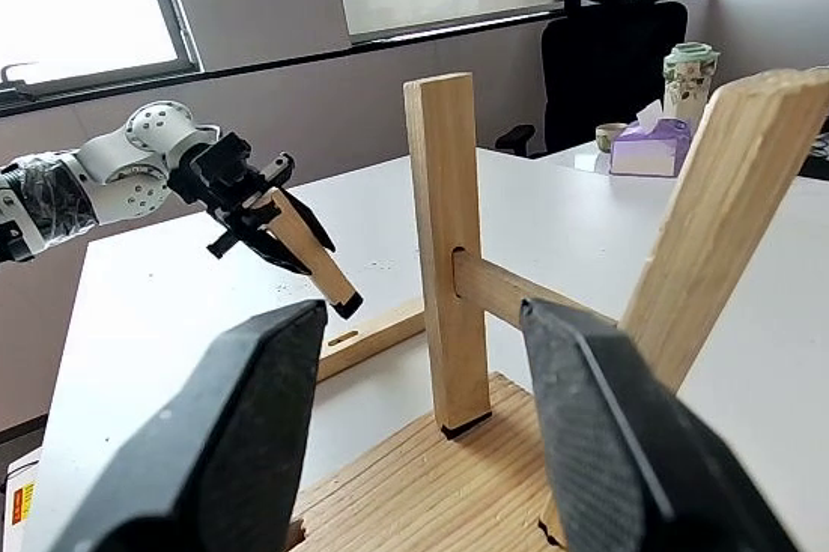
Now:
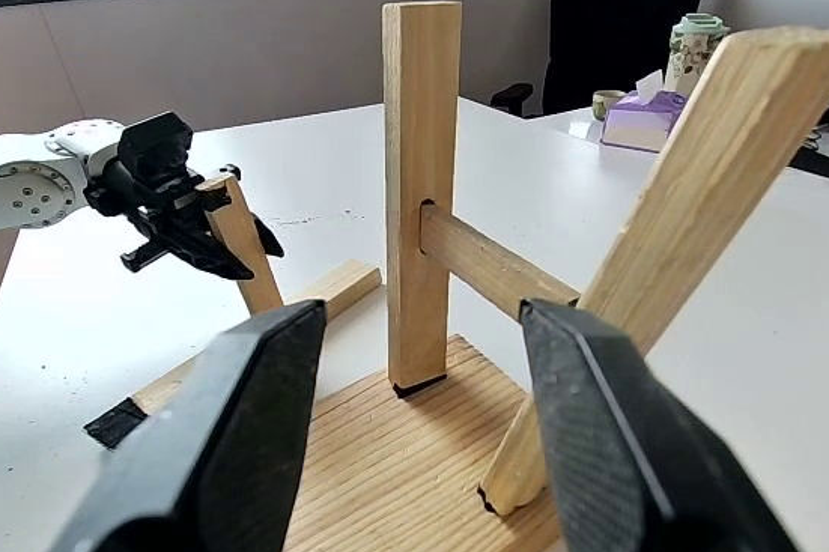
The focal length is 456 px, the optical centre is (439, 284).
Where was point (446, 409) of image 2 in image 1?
[495, 447]
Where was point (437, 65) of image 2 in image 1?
[456, 129]
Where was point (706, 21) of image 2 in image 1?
[696, 49]
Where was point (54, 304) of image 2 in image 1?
[111, 380]
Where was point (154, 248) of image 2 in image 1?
moved
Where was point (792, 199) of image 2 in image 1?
[808, 207]
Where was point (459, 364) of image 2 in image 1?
[503, 401]
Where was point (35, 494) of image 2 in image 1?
out of view
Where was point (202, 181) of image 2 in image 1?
moved
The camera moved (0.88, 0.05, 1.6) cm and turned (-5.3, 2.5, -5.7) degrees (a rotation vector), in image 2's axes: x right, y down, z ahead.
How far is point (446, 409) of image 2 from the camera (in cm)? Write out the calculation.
Match in image 1: (495, 447)
Lens distortion: small
With the camera's turn undone = (495, 447) rotated by (5.3, -2.5, 5.7) degrees = (460, 404)
Disparity in x = 460 − 446 = 14 px
Pixels from centre = 460 − 439 = 21 px
Depth = (focal length × move right − pixels from centre × move ahead) ÷ disparity = (456 × 0.88 − 21 × 1.6) ÷ 14 = (401.28 − 33.6) ÷ 14 = 367.68 ÷ 14 = 26.3 cm
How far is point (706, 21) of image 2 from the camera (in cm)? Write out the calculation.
Match in image 1: (696, 49)
Lens distortion: small
With the camera's turn undone = (696, 49) rotated by (5.3, -2.5, 5.7) degrees = (707, 27)
Disparity in y = 27 − 21 = 6 px, too small to triangulate
Depth by eye ≈ 75.0 cm
